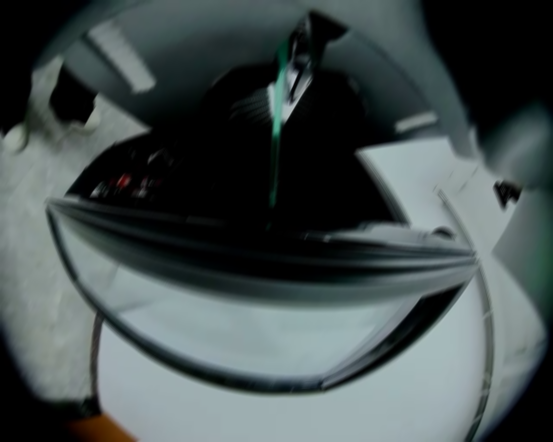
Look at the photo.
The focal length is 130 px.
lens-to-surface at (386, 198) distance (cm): 14.4
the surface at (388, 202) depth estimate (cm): 14.0
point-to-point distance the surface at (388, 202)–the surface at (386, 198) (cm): 0.7
